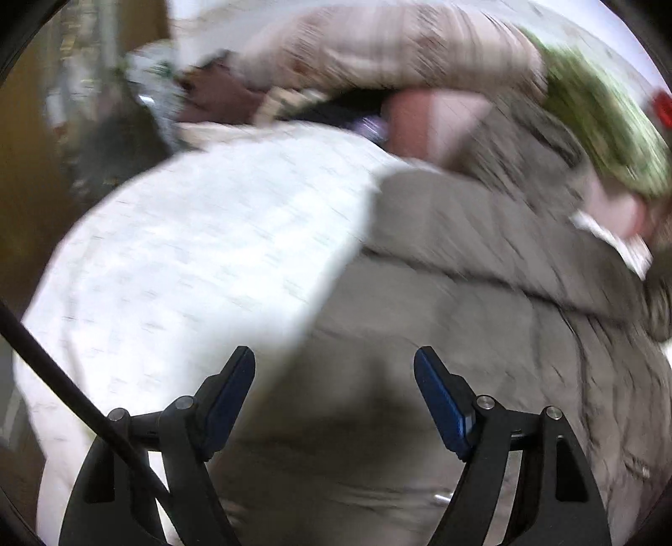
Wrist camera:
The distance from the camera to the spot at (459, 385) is 3.0 inches.
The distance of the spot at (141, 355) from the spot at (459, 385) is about 10.1 inches.
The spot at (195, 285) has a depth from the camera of 10.1 inches.
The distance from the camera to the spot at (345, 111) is 21.4 inches.
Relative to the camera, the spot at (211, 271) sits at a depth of 10.7 inches.
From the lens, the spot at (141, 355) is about 7.5 inches away.
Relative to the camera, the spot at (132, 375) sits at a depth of 6.9 inches.
